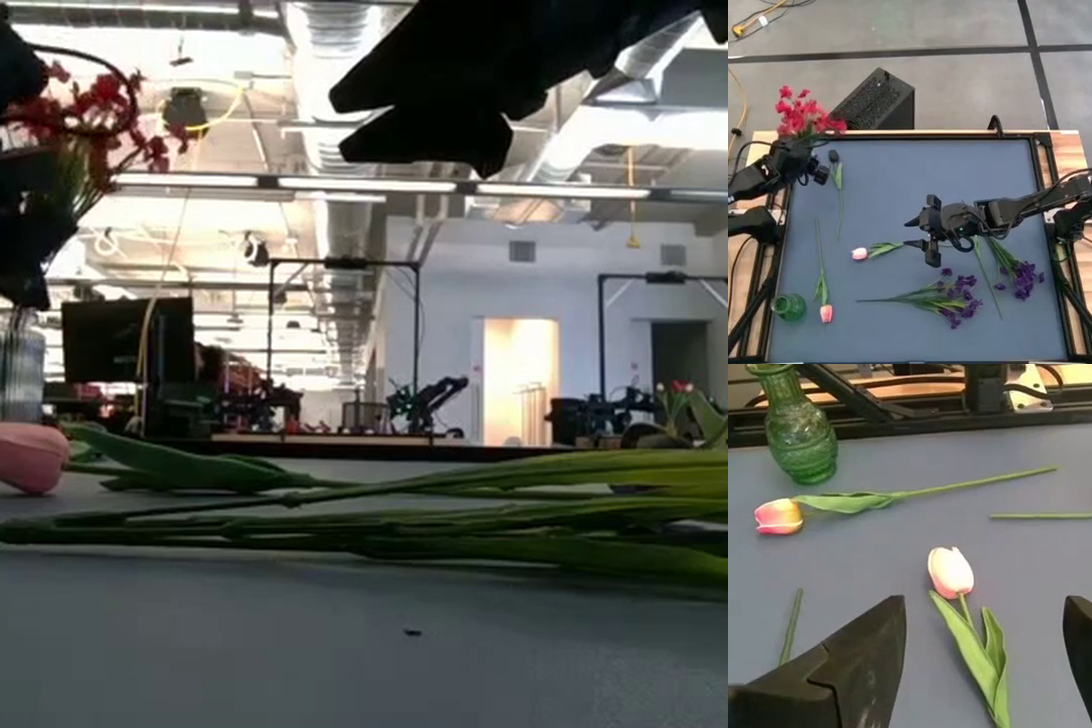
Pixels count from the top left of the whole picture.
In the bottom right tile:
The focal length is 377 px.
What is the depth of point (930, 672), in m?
0.29
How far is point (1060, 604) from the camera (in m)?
0.32
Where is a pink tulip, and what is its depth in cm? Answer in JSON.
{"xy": [952, 571], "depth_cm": 31.8}
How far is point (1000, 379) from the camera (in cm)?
46.5
